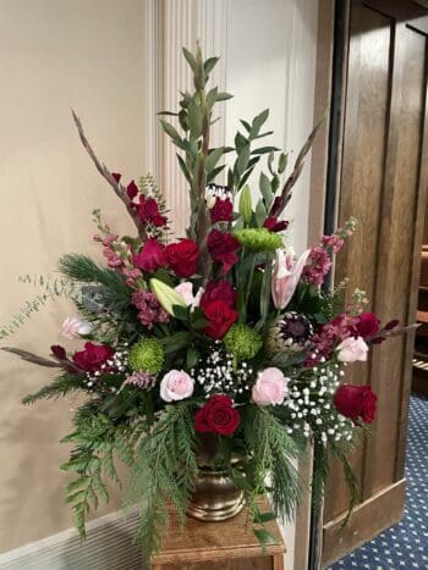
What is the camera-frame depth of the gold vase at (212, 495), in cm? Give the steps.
Opposite edges: (189, 503), (245, 503)
Real size parallel to the image plane ≈ 13.0 cm
Apparent size = 245 - 189 = 56 px
Focal length ≈ 550 px
Depth = focal length * real size / apparent size = 550 * 13.0 / 56 = 127.7 cm
